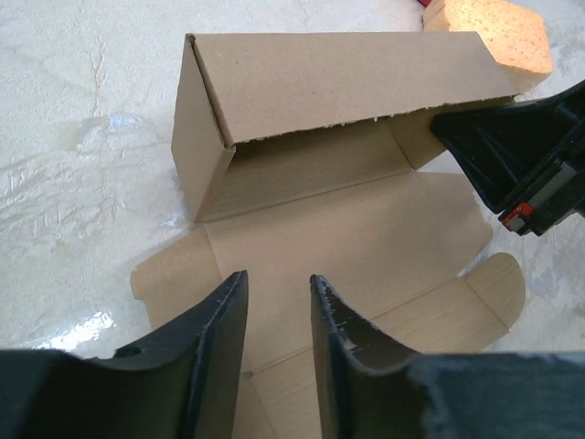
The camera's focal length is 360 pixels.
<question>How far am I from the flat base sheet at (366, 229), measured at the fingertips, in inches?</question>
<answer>~5.0 inches</answer>
